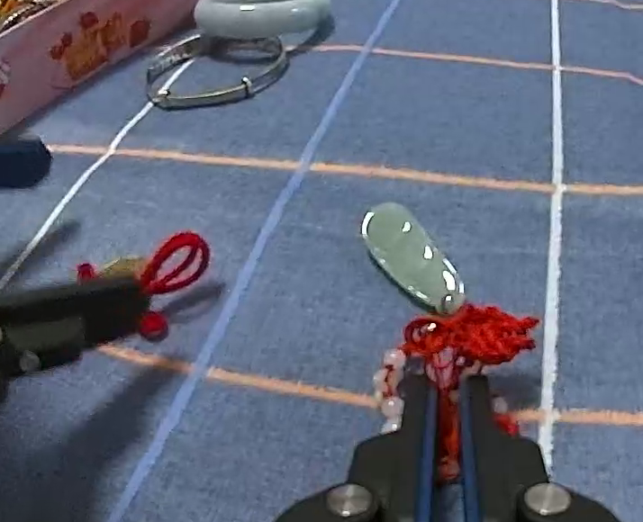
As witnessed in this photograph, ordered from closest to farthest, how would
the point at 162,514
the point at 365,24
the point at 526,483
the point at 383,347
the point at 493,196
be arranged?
the point at 526,483, the point at 162,514, the point at 383,347, the point at 493,196, the point at 365,24

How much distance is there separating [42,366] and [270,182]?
110 millimetres

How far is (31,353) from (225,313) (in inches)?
2.54

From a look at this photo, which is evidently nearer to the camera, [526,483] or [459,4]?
[526,483]

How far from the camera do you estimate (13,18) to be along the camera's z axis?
28.2 centimetres

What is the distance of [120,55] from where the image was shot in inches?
11.08

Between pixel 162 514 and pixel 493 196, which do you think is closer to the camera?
pixel 162 514

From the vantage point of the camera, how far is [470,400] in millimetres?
104

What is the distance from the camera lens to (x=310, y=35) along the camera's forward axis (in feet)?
0.89

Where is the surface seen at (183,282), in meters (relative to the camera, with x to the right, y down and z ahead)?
(-0.042, 0.006, 0.162)

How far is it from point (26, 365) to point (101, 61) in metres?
0.22

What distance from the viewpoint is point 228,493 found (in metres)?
0.12

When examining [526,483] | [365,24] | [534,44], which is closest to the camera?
[526,483]

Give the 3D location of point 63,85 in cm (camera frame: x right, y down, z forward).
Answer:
(-14.2, -9.1, 26.4)

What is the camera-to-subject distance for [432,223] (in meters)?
0.17

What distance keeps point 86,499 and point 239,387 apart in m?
0.05

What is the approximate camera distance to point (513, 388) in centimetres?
12.8

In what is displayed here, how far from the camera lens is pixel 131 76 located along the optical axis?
26.8 cm

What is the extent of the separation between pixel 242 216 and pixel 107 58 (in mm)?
161

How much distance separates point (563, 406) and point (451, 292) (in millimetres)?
45

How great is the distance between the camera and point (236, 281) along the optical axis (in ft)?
0.55

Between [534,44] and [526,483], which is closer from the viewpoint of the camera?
[526,483]

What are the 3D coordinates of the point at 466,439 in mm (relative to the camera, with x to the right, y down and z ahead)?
(26, 33, 95)
